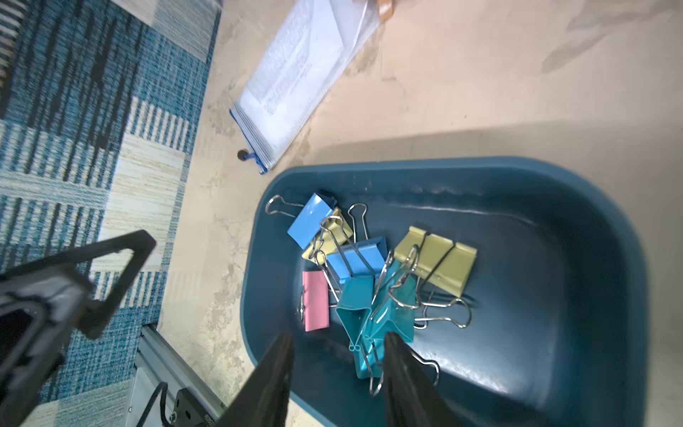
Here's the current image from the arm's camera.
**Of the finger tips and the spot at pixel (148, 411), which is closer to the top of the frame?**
the finger tips

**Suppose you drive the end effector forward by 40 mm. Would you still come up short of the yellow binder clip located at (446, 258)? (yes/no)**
yes

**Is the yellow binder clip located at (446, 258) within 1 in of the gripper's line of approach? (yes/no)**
no

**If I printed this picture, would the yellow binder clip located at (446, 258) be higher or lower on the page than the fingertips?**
higher

